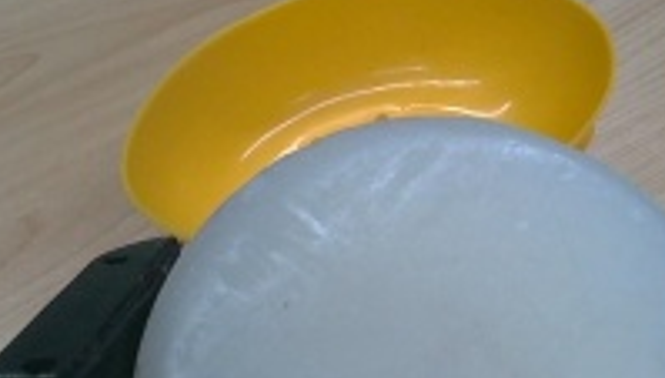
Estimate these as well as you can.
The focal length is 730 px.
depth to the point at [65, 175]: 228 millimetres
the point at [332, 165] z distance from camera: 78 millimetres
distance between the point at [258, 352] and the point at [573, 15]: 156 millimetres
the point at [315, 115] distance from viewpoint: 207 millimetres
